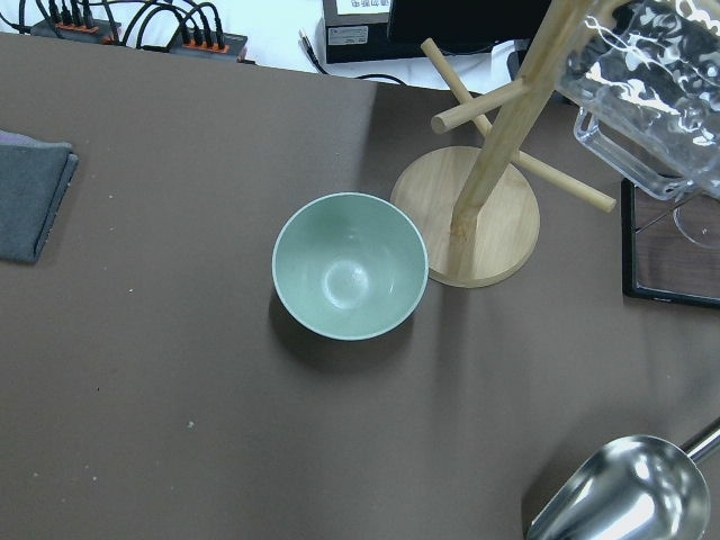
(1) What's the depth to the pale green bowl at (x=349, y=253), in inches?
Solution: 19.6in
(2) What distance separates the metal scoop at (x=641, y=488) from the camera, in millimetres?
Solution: 435mm
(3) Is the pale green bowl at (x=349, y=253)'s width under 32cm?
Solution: Yes
